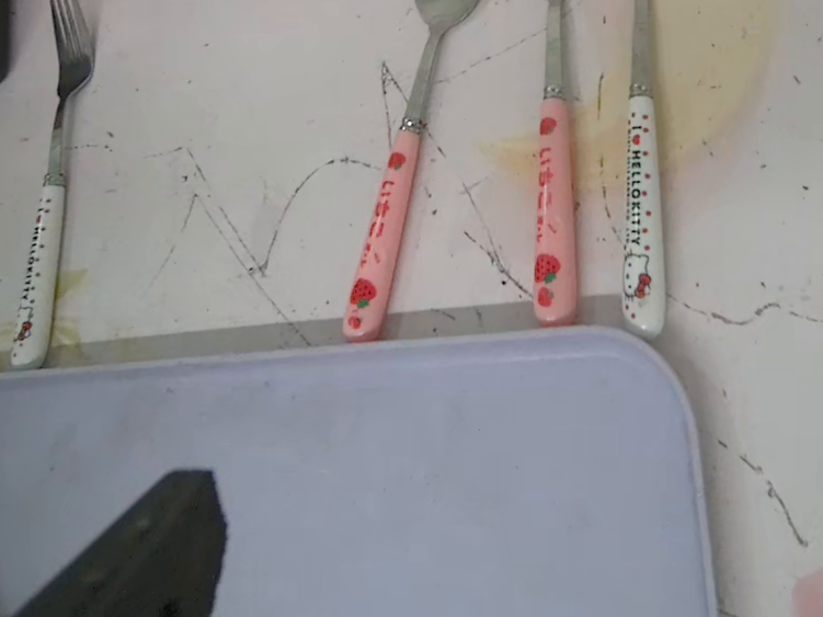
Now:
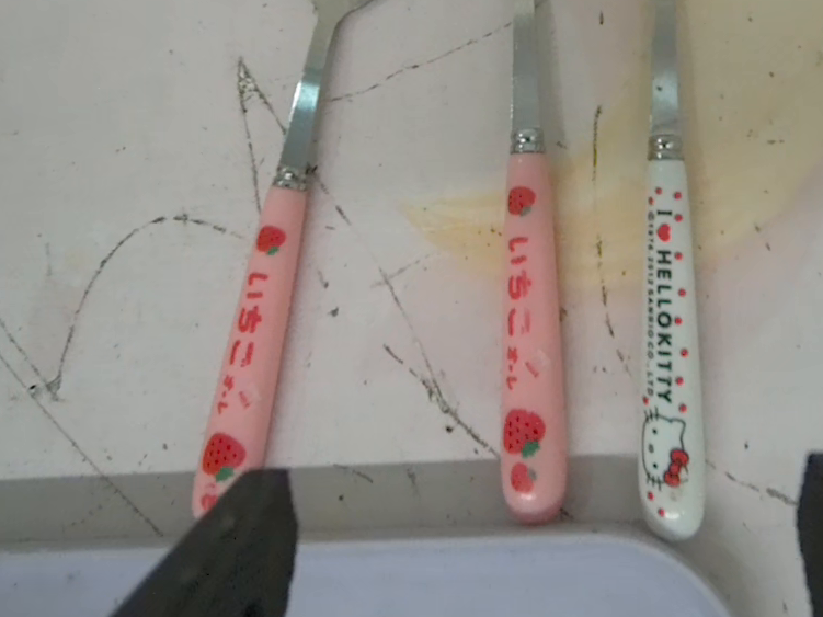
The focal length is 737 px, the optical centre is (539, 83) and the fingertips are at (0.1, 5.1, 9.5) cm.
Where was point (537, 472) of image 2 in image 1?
[554, 294]
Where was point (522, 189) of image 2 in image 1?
[548, 119]
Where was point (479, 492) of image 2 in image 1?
[521, 321]
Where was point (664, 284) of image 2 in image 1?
[636, 171]
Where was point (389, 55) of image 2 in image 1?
[472, 52]
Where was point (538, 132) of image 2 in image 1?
[560, 87]
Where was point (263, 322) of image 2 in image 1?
[390, 211]
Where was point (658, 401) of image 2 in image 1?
[631, 245]
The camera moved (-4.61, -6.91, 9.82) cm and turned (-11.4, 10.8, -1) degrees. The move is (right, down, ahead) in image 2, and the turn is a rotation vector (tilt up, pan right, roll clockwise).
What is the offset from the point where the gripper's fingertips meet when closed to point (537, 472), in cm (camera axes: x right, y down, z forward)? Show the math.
Same point in image 1: (554, 294)
Lens distortion: small
Without the rotation = (554, 294) rotated by (11.4, -10.8, 1) degrees = (413, 142)
Shift in y = 142 − 472 = -330 px
Pixels from centre = 142 − 83 = 59 px
Depth = (focal length × move down − pixels from centre × move ahead) / shift = (737 × (-6.91) − 59 × 9.82) / (-330) = (-5092.67 − 579.38) / (-330) = -5672.05 / (-330) = 17.2 cm
Right of the camera ≈ 0.0 cm
Down from the camera ≈ 8.5 cm
Offset = (right, down, depth) − fingertips = (0.0, 8.5, 17.2) − (0.1, 5.1, 9.5) = (-0.1, 3.4, 7.7) cm
Would closing now pinch that exact spot? no
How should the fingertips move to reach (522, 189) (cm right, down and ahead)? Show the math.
Same point in image 1: (548, 119)
Lens distortion: small
Without the rotation = (548, 119) rotated by (11.4, -10.8, 1) degrees = (407, -31)
Shift in y = -31 − 189 = -220 px
Pixels from centre = -31 − 83 = -114 px
Depth = (focal length × move down − pixels from centre × move ahead) / shift = (737 × (-6.91) − (-114) × 9.82) / (-220) = (-5092.67 − (-1119.48)) / (-220) = -3973.19 / (-220) = 18.1 cm
Right of the camera ≈ -0.4 cm
Down from the camera ≈ 2.4 cm
Offset = (right, down, depth) − fingertips = (-0.4, 2.4, 18.1) − (0.1, 5.1, 9.5) = (-0.5, -2.7, 8.6) cm
Would closing now pinch that exact spot? no
